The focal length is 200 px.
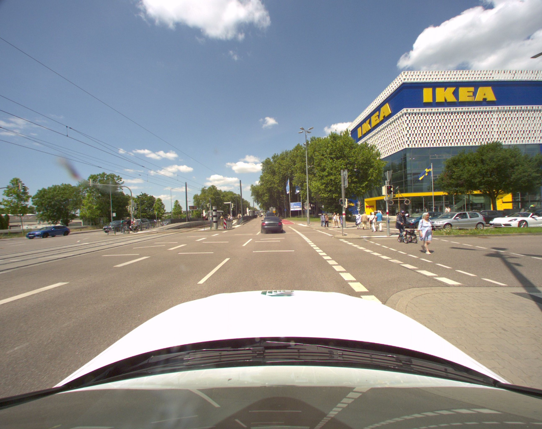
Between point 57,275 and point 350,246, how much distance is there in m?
9.91

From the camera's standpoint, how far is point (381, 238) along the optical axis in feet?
38.4

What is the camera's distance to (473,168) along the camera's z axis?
89.7 feet

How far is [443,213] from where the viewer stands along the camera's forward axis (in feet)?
53.2

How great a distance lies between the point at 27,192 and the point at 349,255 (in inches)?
1809

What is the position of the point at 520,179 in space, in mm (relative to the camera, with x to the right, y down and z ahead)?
(30193, -4084, 24933)

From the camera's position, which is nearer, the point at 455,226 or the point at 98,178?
the point at 455,226

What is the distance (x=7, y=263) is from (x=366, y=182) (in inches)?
1491

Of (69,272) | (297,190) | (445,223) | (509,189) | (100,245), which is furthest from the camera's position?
(297,190)

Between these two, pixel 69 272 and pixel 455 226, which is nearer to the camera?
pixel 69 272

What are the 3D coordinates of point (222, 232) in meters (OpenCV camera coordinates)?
(-4.68, 1.73, 18.19)

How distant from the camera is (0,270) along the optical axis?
6257mm

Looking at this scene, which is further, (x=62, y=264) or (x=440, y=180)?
(x=440, y=180)

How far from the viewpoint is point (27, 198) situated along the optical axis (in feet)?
97.6

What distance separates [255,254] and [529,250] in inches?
410

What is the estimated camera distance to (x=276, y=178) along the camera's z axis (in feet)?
193

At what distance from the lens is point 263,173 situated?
2587 inches

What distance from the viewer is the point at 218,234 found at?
55.6ft

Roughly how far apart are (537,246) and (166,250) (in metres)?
15.9

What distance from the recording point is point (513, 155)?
1039 inches

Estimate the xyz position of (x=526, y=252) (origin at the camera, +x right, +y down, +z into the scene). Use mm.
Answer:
(9167, 1394, 7393)

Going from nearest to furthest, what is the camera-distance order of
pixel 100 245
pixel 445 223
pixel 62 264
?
pixel 62 264
pixel 100 245
pixel 445 223

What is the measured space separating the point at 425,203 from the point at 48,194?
9112 cm
